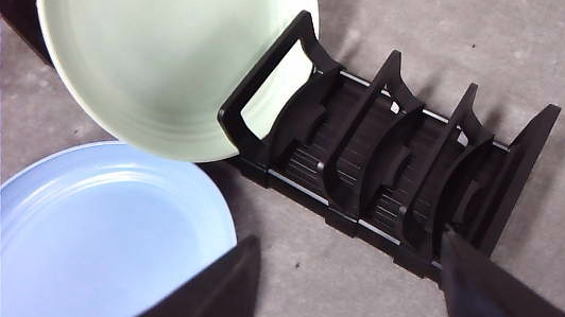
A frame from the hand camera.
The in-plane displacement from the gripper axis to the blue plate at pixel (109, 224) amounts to 173mm left and 114mm down.
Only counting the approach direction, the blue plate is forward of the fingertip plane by 197mm.
